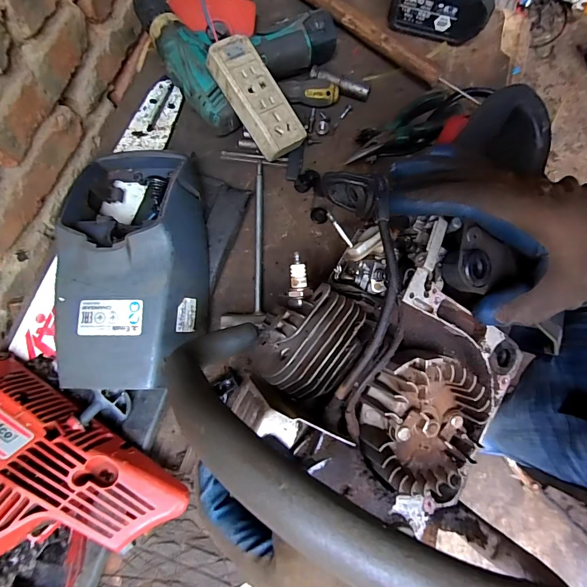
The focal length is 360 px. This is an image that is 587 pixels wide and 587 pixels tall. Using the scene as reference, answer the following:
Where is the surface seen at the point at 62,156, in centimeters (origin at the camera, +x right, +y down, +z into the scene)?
(-31.4, -18.6, 49.4)

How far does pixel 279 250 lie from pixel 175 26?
0.273 m

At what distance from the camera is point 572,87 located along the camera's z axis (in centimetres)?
118.0

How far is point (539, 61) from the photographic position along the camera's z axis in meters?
1.195

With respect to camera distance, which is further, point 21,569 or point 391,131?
point 391,131

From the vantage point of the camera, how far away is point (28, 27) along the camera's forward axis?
395mm

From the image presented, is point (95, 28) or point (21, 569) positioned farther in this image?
point (95, 28)

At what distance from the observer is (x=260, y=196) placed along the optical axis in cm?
42.4

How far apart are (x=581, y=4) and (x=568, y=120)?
36.2cm

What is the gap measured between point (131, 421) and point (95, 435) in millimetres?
35

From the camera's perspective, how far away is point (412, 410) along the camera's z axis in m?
0.242

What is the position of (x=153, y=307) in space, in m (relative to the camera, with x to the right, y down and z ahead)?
(-0.121, 0.012, 0.315)

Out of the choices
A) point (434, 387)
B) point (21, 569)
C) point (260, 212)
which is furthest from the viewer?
point (260, 212)

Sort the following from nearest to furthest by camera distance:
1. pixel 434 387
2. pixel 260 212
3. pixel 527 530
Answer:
pixel 434 387
pixel 260 212
pixel 527 530

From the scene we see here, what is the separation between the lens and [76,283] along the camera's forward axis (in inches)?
12.44

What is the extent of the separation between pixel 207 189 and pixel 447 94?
1.056 ft

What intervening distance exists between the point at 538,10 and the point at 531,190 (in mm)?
1446

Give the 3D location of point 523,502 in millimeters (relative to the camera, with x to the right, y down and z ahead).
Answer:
(669, 607, 1055)

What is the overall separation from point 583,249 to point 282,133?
0.305 meters

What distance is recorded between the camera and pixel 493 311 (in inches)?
9.56

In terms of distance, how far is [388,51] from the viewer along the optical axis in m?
0.453

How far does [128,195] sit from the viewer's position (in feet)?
1.361

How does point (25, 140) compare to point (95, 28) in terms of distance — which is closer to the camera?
point (25, 140)
